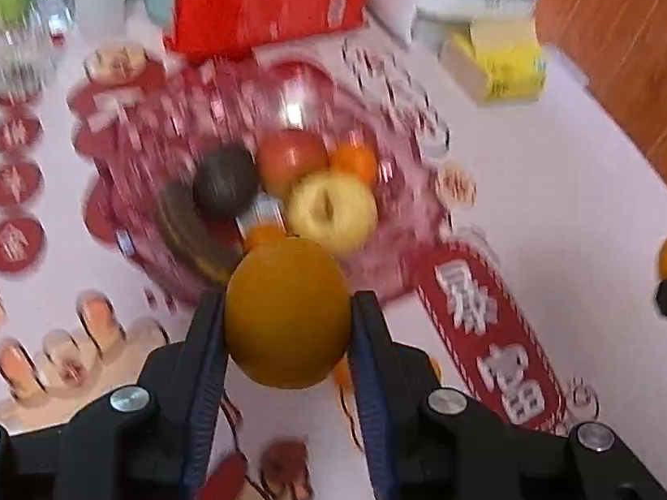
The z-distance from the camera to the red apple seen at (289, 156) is 0.414 meters.
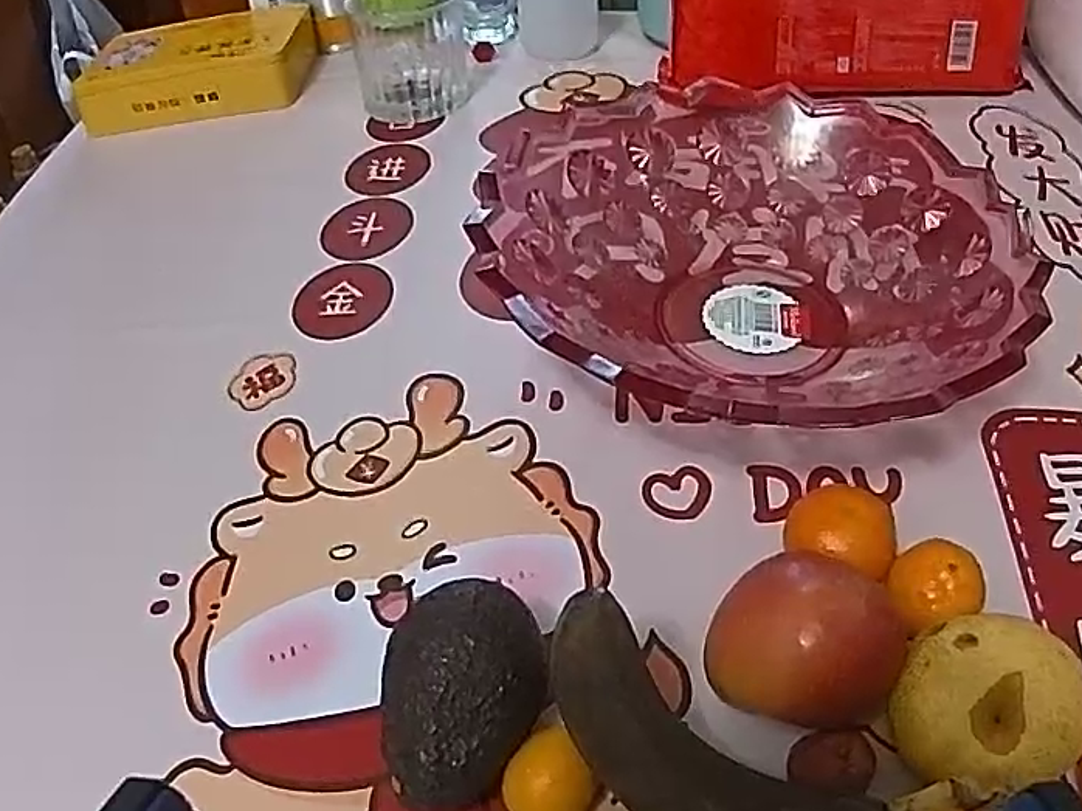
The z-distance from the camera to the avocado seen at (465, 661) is 0.305 meters.
